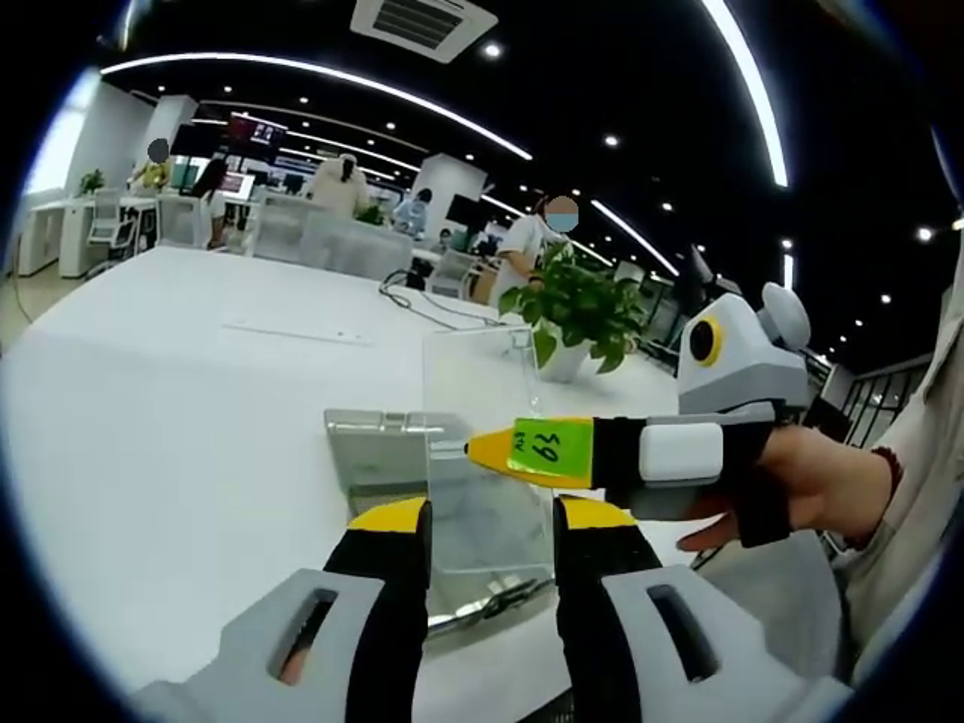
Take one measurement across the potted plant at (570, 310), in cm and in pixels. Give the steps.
Physical span ≈ 27.2 cm
Endpoints: (542, 280), (621, 364)
Apparent span = sqrt((621 - 542)^2 + (364 - 280)^2) = 115 px
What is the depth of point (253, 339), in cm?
39.9
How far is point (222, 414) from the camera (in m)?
0.241
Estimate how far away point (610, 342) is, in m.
0.676
